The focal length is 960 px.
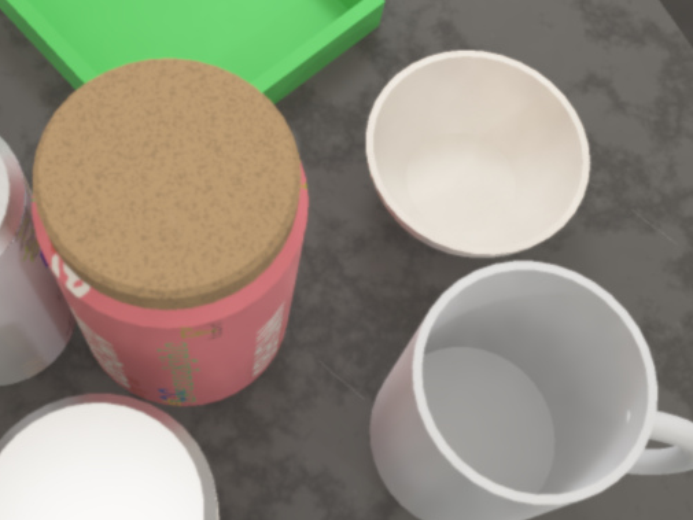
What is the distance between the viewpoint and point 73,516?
0.278m

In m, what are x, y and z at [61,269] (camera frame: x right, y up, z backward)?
(-0.089, -0.003, -0.295)

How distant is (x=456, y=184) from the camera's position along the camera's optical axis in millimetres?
452

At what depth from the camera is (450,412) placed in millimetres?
412

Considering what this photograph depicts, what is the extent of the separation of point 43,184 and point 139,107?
3.8 cm

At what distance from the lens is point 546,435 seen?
414 mm

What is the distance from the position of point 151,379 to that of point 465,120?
0.200 metres

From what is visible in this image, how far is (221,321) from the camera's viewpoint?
30.0 centimetres

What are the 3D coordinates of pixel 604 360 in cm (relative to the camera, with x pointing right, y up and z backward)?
(9.5, -3.7, -35.4)

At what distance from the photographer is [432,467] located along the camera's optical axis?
32.5 cm

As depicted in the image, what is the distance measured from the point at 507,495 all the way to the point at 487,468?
0.338 ft

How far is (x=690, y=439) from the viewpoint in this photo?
0.333m

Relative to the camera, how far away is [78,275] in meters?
0.285

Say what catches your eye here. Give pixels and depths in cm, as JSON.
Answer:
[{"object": "bowl", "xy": [476, 154], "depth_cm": 45.9}, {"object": "mug", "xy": [522, 402], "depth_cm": 41.8}]

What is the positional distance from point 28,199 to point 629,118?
30.2cm
